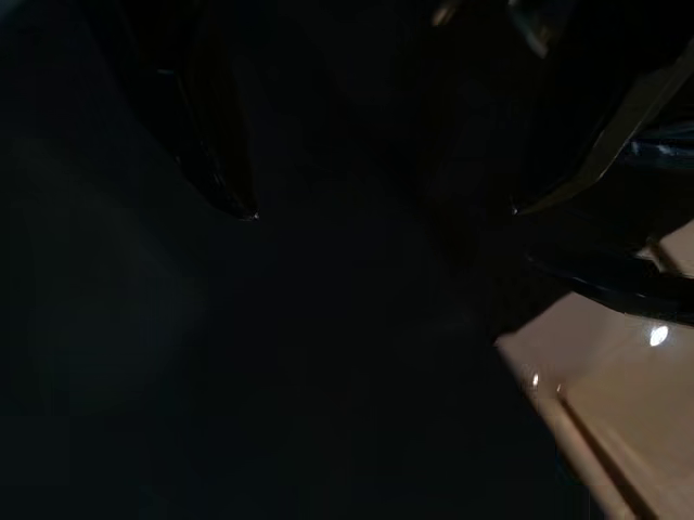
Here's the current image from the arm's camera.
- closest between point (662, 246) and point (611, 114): point (611, 114)
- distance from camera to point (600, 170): 0.083 metres
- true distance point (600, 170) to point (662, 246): 1.085 metres
